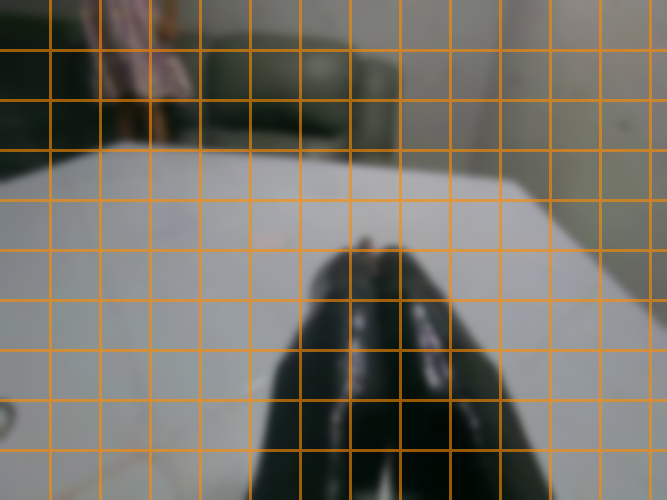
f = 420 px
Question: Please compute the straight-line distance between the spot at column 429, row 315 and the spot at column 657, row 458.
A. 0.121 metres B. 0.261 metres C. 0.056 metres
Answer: B.

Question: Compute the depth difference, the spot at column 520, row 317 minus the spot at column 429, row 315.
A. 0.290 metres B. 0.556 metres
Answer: A.

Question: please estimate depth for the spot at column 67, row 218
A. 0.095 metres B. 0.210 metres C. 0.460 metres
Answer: C.

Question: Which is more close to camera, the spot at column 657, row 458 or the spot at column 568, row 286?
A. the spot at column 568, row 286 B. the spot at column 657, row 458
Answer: B.

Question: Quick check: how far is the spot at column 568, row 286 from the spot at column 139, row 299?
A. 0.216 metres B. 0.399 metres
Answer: B.

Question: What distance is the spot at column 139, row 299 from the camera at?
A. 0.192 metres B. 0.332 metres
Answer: B.

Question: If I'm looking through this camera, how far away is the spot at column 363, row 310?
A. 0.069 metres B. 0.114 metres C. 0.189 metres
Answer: A.

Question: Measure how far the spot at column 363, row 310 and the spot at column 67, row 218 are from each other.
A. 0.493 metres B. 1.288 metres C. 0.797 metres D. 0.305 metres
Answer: A.

